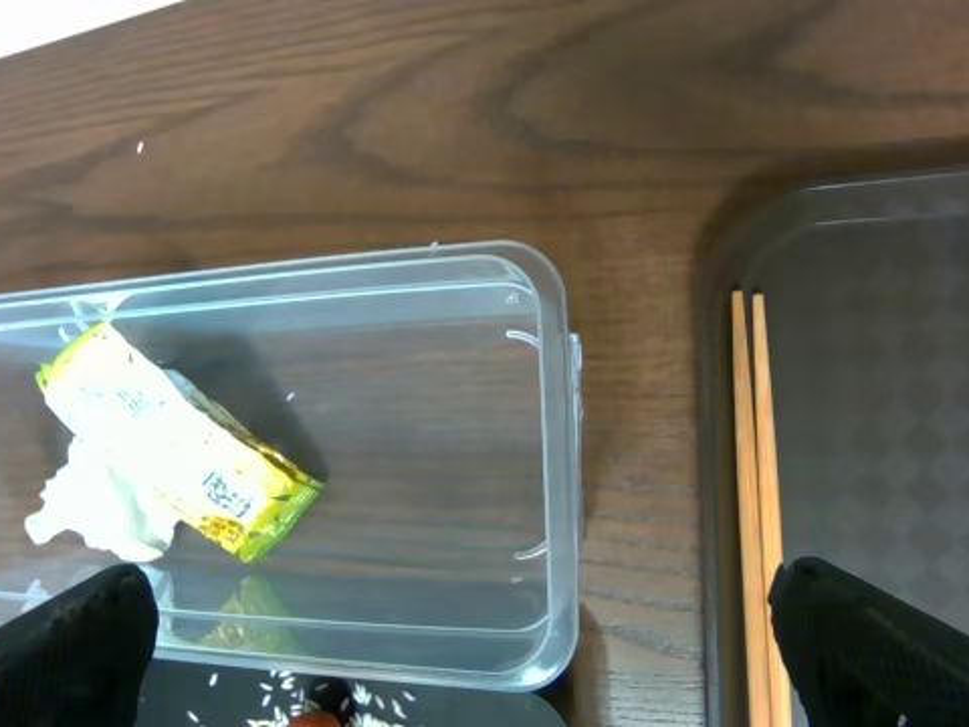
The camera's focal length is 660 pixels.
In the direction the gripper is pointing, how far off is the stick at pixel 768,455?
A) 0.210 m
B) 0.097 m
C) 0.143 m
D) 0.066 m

C

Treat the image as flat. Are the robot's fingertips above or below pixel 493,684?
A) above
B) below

A

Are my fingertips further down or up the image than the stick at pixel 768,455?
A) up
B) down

B

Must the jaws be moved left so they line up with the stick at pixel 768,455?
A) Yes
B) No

B

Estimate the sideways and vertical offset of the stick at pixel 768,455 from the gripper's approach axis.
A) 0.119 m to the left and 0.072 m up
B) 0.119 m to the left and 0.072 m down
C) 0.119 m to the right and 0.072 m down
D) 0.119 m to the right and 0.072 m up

C

